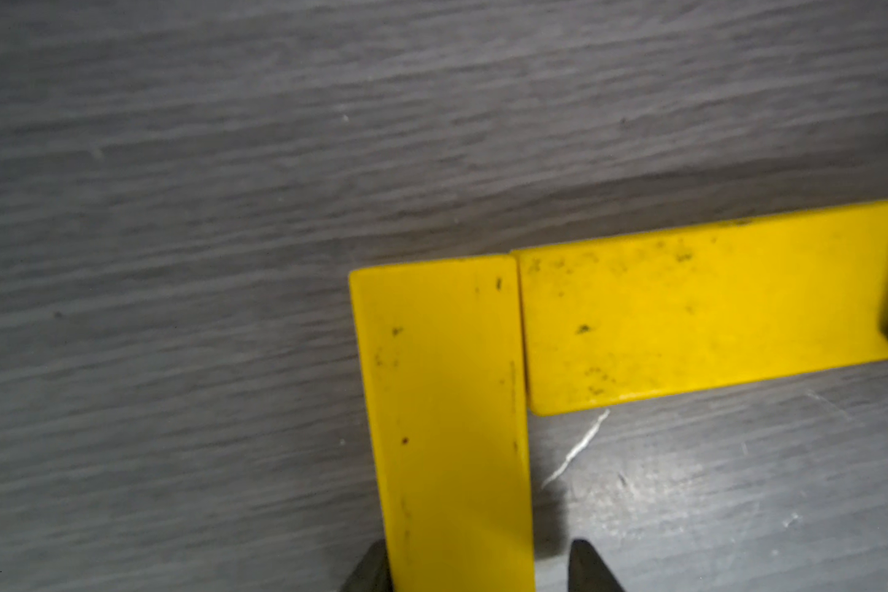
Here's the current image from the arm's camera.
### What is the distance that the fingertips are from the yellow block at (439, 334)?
0.059 m from the fingertips.

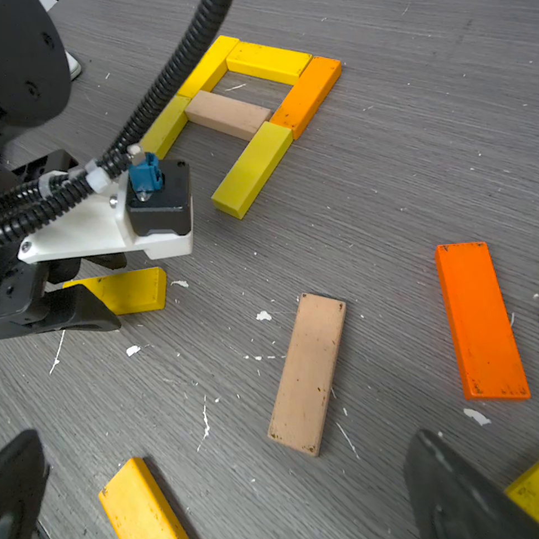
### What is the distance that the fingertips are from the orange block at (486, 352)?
0.183 m from the fingertips.

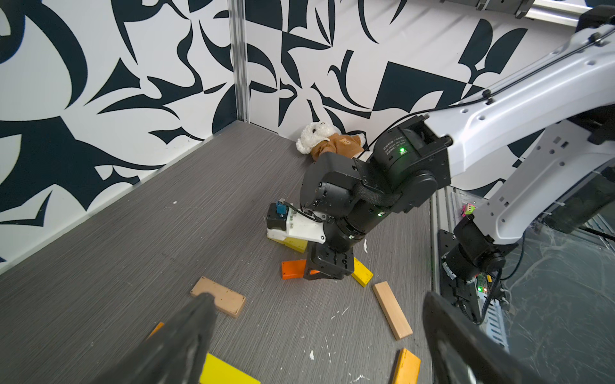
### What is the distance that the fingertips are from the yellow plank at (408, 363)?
0.365 m from the fingertips.

